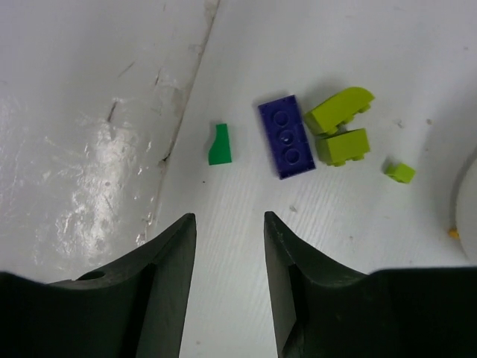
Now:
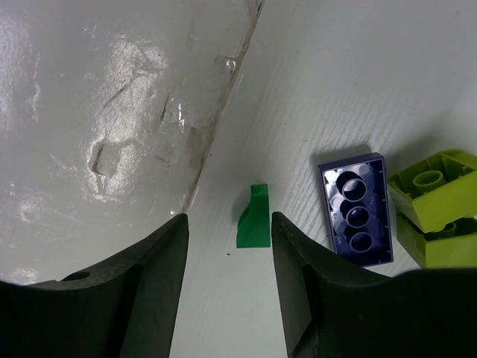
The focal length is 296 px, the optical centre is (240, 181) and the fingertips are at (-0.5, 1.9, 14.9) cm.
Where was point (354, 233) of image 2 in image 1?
[286, 149]
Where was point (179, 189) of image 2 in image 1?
[168, 131]
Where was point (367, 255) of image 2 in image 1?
[297, 165]
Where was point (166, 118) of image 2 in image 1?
[159, 83]
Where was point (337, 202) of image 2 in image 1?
[273, 131]
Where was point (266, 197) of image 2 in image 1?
[226, 131]
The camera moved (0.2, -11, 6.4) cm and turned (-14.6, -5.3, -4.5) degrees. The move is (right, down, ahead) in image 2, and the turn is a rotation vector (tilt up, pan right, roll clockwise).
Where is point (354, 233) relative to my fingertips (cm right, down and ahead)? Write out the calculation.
Same point in image 1: (286, 149)
Lens distortion: small
With the camera's turn undone = (286, 149) rotated by (14.6, 5.3, 4.5) degrees = (324, 73)
Shift in y = 73 - 233 = -160 px
Pixels from centre = 73 - 181 = -108 px
Depth = (focal length × move down - pixels from centre × move ahead) / shift = (296 × (-11) - (-108) × 6.4) / (-160) = (-3256 - (-691.2)) / (-160) = -2564.8 / (-160) = 16.0 cm
Right of the camera = (x - centre x) × depth / focal length = (354 - 240) × 16.0 / 296 = 6.2 cm
Down from the camera = (y - centre y) × depth / focal length = (233 - 181) × 16.0 / 296 = 2.8 cm
Offset = (right, down, depth) - fingertips = (6.2, 2.8, 16.0) - (-0.5, 1.9, 14.9) = (6.7, 0.9, 1.1) cm
Between the fingers? no
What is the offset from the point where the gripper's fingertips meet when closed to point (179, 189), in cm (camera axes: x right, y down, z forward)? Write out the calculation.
Same point in image 1: (168, 131)
Lens distortion: small
With the camera's turn undone = (168, 131) rotated by (14.6, 5.3, 4.5) degrees = (199, 45)
Shift in y = 45 - 189 = -144 px
Pixels from centre = 45 - 181 = -136 px
Depth = (focal length × move down - pixels from centre × move ahead) / shift = (296 × (-11) - (-136) × 6.4) / (-144) = (-3256 - (-870.4)) / (-144) = -2385.6 / (-144) = 16.6 cm
Right of the camera = (x - centre x) × depth / focal length = (179 - 240) × 16.6 / 296 = -3.4 cm
Down from the camera = (y - centre y) × depth / focal length = (189 - 181) × 16.6 / 296 = 0.4 cm
Offset = (right, down, depth) - fingertips = (-3.4, 0.4, 16.6) - (-0.5, 1.9, 14.9) = (-2.9, -1.5, 1.7) cm
Between the fingers? no
